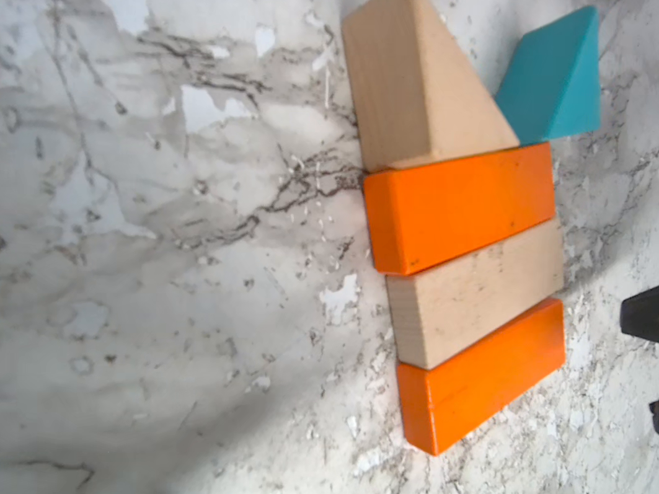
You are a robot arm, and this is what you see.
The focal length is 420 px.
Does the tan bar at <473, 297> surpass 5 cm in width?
Nope.
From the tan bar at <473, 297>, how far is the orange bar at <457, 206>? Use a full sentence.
Taking depth into account, the tan bar at <473, 297> and the orange bar at <457, 206> are 3.0 cm apart.
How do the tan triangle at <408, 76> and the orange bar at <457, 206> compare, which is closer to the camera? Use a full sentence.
Measured from the camera, the closer of the tan triangle at <408, 76> and the orange bar at <457, 206> is the tan triangle.
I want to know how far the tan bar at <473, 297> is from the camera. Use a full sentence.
The camera's distance to the tan bar at <473, 297> comes out to 14.4 cm.
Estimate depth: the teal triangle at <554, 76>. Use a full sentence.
Looking through the camera, the teal triangle at <554, 76> is about 14.4 cm away.
